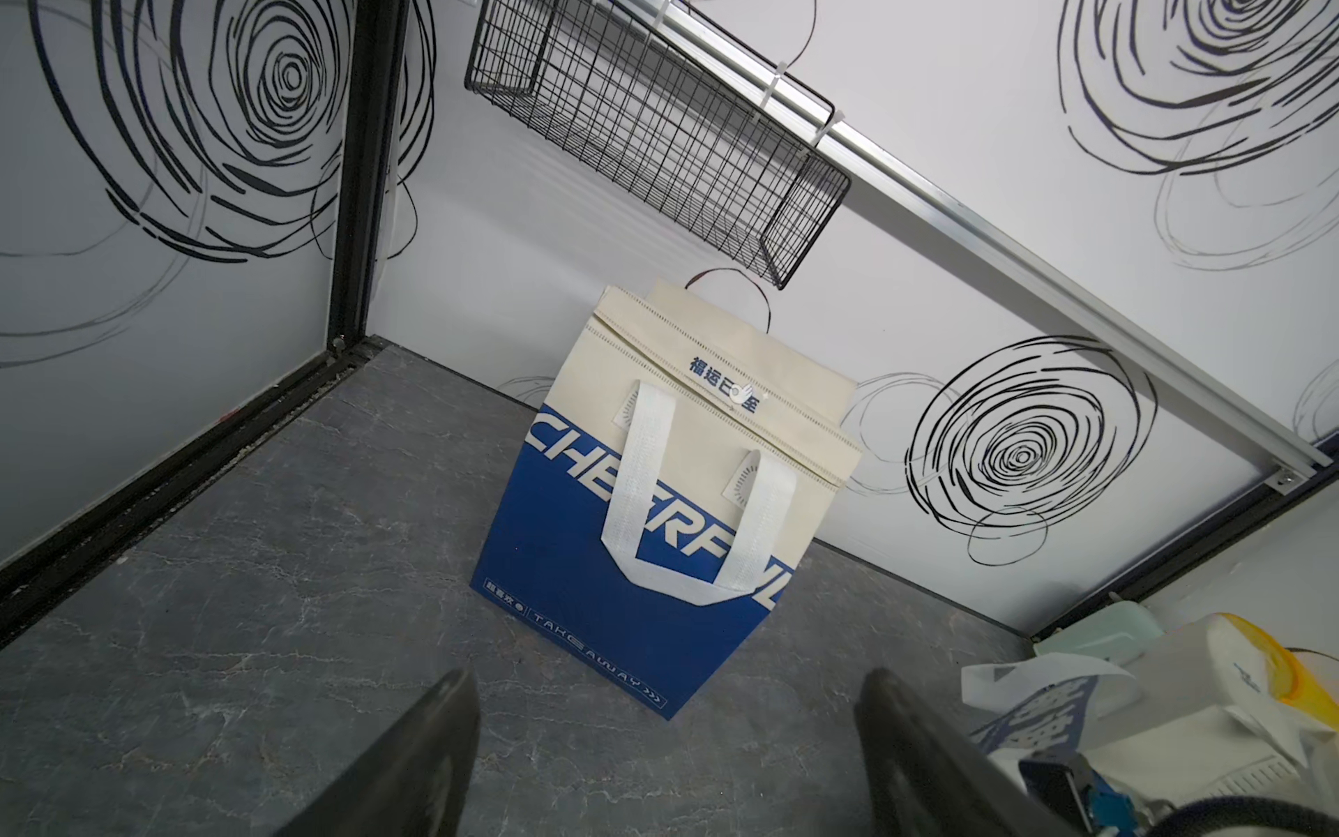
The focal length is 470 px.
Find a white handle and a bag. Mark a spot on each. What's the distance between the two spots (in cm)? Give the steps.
White handle: at (736, 582), depth ≈ 30.1 cm
Bag: at (685, 460), depth ≈ 30.2 cm
Difference in the image plane ≈ 8.1 cm
Depth difference = 30.2 - 30.1 = 0.1 cm
Total distance = sqrt(difference in the image plane^2 + depth difference^2) = sqrt(8.1^2 + 0.1^2) = 8.1 cm
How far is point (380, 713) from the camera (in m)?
0.30
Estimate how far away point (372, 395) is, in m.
0.49
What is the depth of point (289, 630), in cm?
31.3
